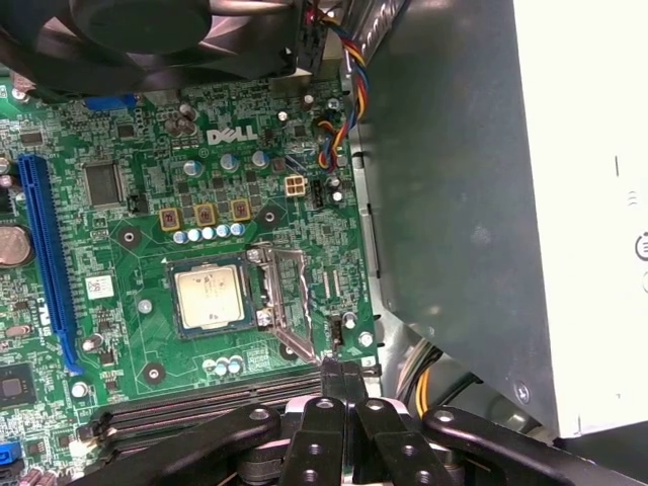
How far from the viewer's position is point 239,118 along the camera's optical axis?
21.7 cm

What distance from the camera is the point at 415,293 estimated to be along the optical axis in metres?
0.179

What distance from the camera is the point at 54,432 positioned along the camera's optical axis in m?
0.214

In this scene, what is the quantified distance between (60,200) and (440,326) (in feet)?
0.652

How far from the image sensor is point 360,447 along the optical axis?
0.106m

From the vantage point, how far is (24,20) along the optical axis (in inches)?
4.64

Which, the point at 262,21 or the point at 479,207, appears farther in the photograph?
the point at 262,21

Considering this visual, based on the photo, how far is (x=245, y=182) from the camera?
0.718 feet

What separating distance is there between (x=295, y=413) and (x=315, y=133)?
0.510 feet

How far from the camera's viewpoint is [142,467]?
80mm

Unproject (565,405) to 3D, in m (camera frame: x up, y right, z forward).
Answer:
(-0.036, 0.056, 0.091)

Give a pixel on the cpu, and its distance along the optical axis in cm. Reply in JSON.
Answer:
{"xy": [210, 296], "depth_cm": 21.4}

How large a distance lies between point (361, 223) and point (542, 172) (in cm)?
14.8

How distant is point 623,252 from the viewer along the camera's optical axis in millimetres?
90

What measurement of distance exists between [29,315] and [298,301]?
142mm

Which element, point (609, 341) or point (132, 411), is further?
point (132, 411)

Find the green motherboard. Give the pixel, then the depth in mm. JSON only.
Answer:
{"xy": [153, 133], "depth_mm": 212}

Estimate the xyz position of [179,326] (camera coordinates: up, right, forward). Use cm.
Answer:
(-4.1, -7.7, 21.6)

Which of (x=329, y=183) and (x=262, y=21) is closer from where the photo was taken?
(x=262, y=21)
